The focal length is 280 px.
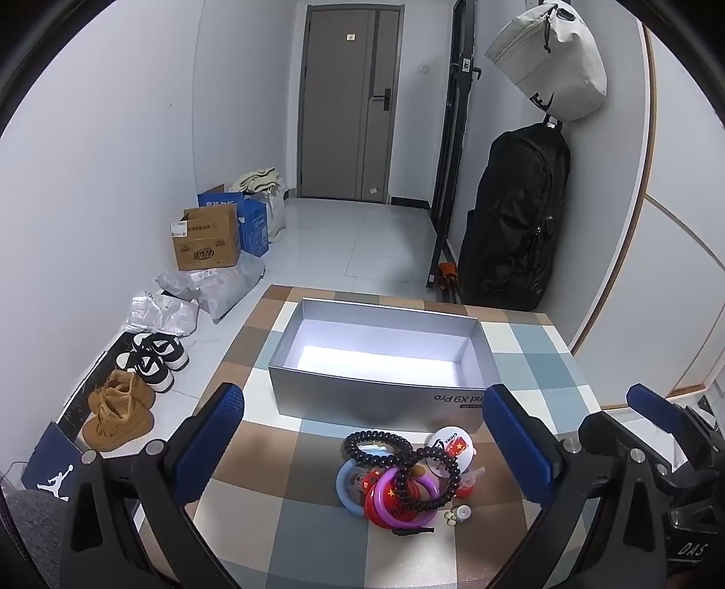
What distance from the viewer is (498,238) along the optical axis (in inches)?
19.64

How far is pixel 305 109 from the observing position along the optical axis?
1955 mm

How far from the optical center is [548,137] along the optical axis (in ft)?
1.27

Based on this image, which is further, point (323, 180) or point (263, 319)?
point (323, 180)

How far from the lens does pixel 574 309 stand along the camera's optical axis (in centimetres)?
42.3

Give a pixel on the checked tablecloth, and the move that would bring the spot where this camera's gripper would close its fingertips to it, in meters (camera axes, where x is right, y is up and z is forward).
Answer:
(316, 521), offset (-0.031, -0.114, 0.023)

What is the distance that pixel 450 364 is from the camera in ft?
0.97

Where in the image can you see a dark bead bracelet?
[398, 461]

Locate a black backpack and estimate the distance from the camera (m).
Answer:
(517, 213), 0.445 m

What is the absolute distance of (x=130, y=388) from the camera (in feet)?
1.76

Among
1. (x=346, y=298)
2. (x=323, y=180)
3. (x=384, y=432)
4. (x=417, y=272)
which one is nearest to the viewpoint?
(x=384, y=432)

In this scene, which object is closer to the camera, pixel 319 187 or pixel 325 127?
pixel 325 127

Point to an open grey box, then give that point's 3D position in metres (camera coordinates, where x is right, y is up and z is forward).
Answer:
(376,363), at (0.015, -0.057, 0.289)

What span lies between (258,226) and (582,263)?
1.31 meters

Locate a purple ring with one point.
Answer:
(409, 499)

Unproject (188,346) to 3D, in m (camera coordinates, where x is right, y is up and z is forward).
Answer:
(-0.598, -0.130, 0.829)

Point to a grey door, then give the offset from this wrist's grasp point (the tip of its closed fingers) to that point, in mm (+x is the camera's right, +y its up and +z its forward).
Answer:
(348, 99), offset (-110, 1812, 1757)

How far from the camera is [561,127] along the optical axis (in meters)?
0.38

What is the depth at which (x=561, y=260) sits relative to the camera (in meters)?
0.47

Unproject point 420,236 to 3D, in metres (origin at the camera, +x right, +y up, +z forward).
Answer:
(0.391, 0.483, 1.798)

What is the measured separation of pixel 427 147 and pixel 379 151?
421 mm

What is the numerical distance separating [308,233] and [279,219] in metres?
0.22

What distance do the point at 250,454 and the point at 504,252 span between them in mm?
538
